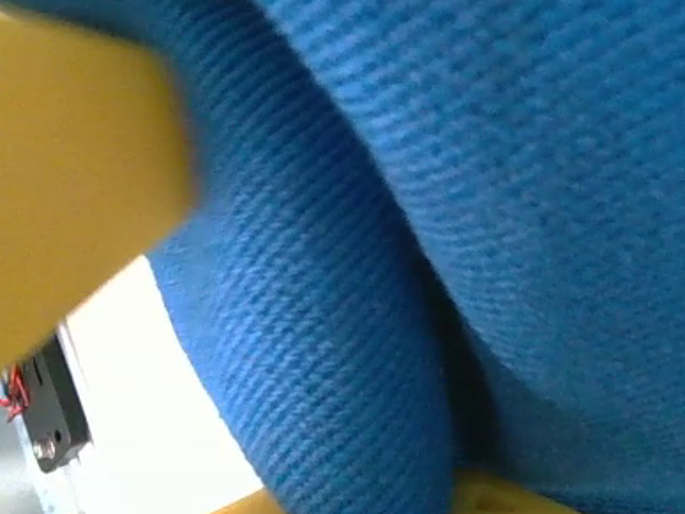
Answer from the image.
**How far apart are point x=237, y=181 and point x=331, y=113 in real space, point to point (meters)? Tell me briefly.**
Estimated: 0.010 metres.

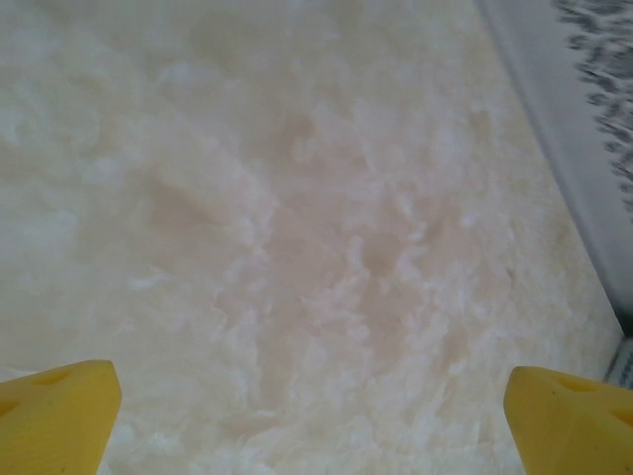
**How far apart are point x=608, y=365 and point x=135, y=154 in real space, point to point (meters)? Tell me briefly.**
Estimated: 0.673 metres.

